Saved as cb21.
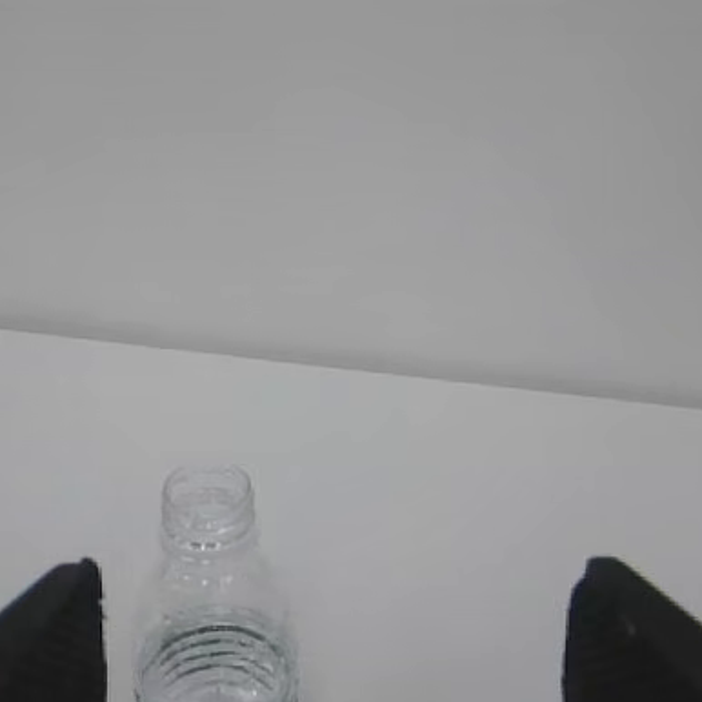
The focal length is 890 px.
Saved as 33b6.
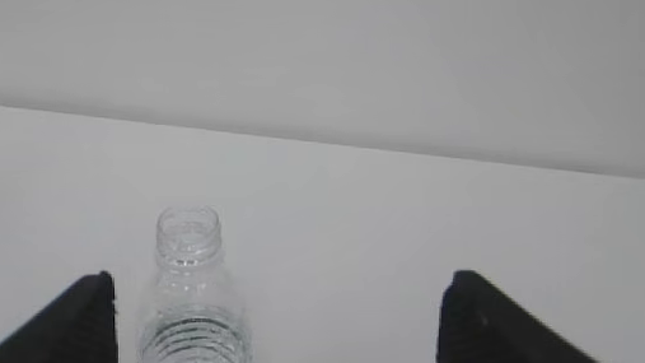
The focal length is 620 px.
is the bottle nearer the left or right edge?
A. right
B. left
B
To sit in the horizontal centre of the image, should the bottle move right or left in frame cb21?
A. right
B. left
A
